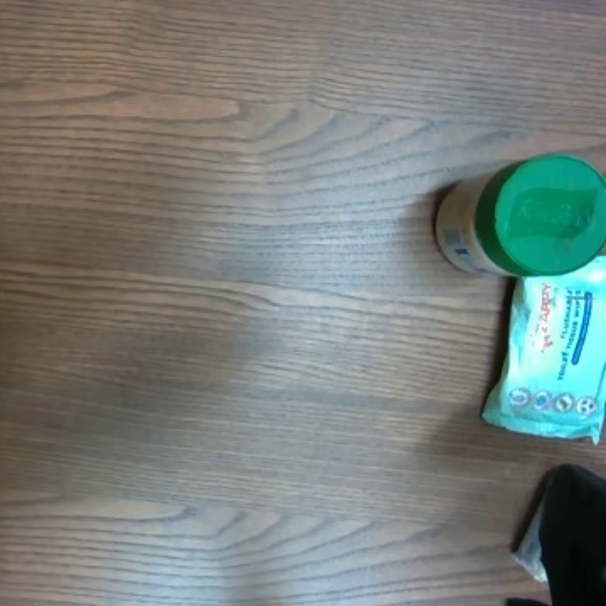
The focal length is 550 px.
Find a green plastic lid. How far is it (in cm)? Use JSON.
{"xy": [546, 207], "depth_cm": 29.1}
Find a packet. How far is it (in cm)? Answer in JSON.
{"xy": [571, 310], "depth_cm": 35.3}
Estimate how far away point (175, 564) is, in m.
0.394
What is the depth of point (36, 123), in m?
0.372
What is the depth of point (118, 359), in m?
0.384
